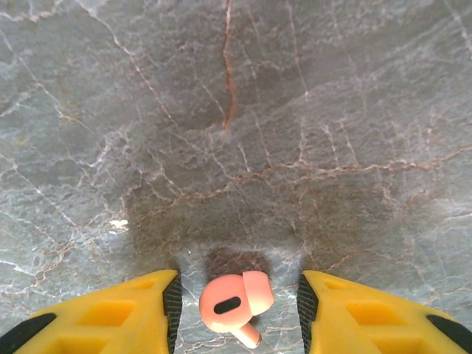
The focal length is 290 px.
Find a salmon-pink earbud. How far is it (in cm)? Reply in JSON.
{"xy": [230, 302], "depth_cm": 8.1}
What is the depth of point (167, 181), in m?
0.078
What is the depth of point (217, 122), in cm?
7.1
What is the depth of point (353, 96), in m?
0.068
